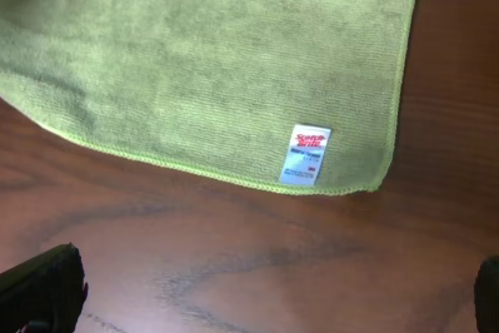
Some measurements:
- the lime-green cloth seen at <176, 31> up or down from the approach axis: up
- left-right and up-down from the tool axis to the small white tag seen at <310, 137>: right by 1.8 cm, down by 2.9 cm
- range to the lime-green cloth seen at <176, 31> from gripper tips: 21.0 cm
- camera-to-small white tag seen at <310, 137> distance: 23.7 cm
